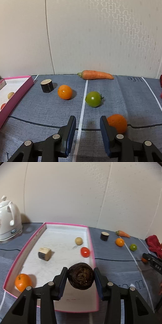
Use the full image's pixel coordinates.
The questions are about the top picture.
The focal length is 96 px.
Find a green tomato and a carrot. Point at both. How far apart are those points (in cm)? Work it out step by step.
Green tomato: at (93, 98), depth ~ 19.0 cm
Carrot: at (97, 74), depth ~ 28.4 cm
Offset across the image ~ 6.8 cm
Depth offset = 28.4 - 19.0 = 9.4 cm
Total distance = sqrt(offset across the image**2 + depth offset**2) = sqrt(6.8**2 + 9.4**2) = 11.6 cm
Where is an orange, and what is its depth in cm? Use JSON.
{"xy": [117, 123], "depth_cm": 13.1}
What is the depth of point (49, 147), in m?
0.06
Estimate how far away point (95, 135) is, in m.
0.15
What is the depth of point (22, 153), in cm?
5.1
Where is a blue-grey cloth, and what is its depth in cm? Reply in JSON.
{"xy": [128, 96], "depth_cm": 22.6}
